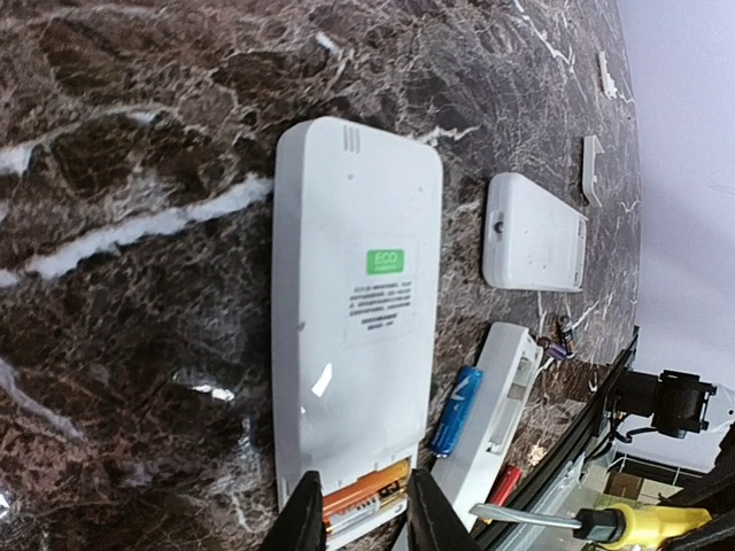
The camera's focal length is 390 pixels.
The yellow-handled screwdriver: left or right of the hand?
right

what's the side-to-side gap from the fingers to the green ECO label
Give it in mm.
5 millimeters right

Is the yellow-handled screwdriver higher or lower than the gripper's aim point in the wrist camera, and by what distance (mm)?
39 millimeters down

What vertical offset, in the gripper frame, lies between the green ECO label and the gripper's approach axis (mm)?
46 millimeters up

